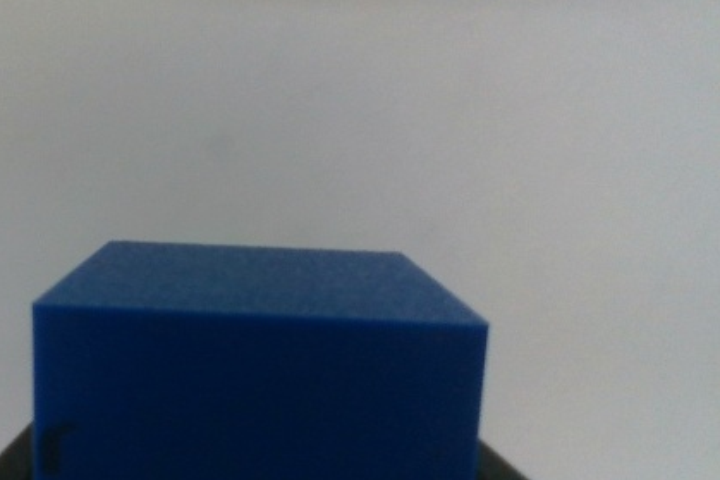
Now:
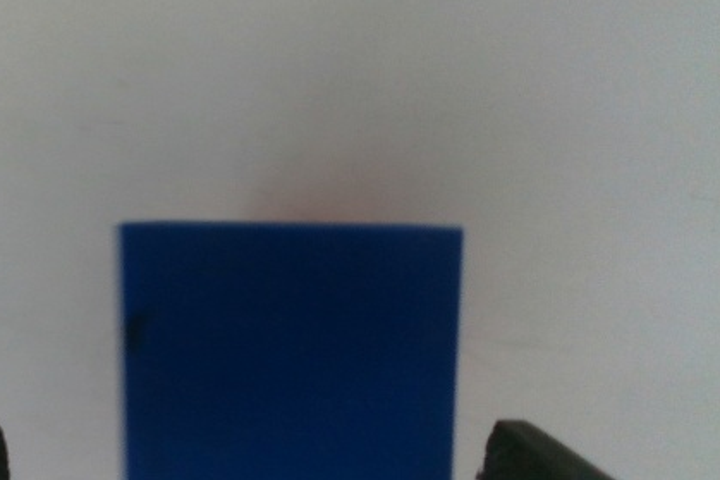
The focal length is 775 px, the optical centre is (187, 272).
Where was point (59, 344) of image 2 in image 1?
out of view
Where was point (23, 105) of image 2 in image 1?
out of view
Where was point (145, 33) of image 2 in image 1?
out of view
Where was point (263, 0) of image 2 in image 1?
out of view
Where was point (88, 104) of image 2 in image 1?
out of view
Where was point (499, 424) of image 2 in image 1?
on the gripper
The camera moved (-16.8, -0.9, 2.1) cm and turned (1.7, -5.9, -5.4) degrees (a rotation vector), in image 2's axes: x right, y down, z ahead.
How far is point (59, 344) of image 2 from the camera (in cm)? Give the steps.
Same point in image 1: out of view, so can't triangulate
Depth ≈ 25.1 cm
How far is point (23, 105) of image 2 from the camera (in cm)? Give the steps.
Same point in image 1: out of view, so can't triangulate
Depth ≈ 24.8 cm
